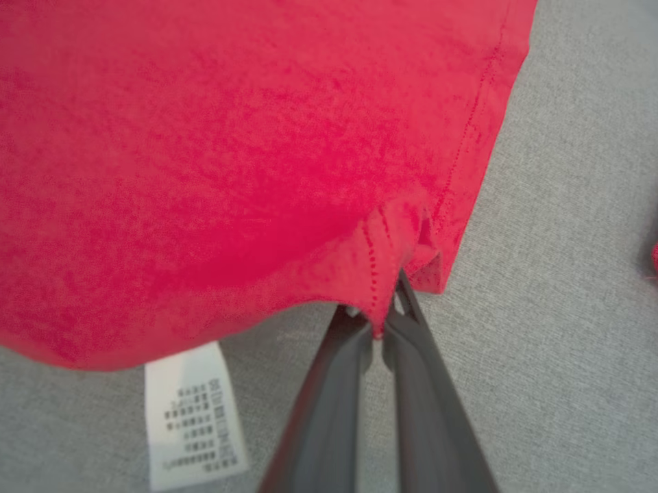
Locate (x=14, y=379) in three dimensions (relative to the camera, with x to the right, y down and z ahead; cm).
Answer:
(-12.0, 5.1, 13.6)

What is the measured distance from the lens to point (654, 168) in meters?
0.195

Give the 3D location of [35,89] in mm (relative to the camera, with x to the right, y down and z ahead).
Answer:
(-121, -65, 146)

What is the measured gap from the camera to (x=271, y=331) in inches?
5.67

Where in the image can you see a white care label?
(193, 418)

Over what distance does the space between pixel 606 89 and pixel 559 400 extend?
0.199m

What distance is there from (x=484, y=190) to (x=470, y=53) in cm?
7.6

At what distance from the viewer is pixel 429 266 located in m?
0.149

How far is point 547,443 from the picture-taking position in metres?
0.155

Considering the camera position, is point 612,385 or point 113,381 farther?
point 612,385

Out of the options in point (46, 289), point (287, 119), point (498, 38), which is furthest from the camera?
point (498, 38)

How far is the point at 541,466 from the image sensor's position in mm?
153

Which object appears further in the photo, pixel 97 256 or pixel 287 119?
pixel 287 119

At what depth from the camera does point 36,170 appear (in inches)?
5.52

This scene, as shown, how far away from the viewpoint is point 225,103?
0.154m

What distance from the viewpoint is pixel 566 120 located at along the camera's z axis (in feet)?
0.615

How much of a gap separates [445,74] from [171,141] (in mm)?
137

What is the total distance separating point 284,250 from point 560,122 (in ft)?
0.585
